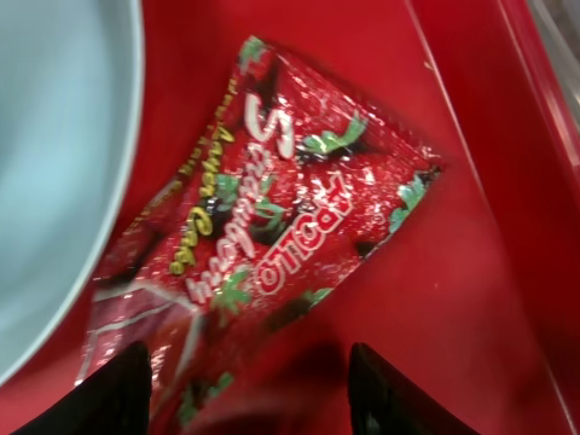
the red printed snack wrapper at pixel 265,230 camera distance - 92 millimeters
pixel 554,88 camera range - 86 millimeters
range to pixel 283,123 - 93 millimeters
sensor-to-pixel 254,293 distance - 94 millimeters
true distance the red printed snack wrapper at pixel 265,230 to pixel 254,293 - 15 millimeters
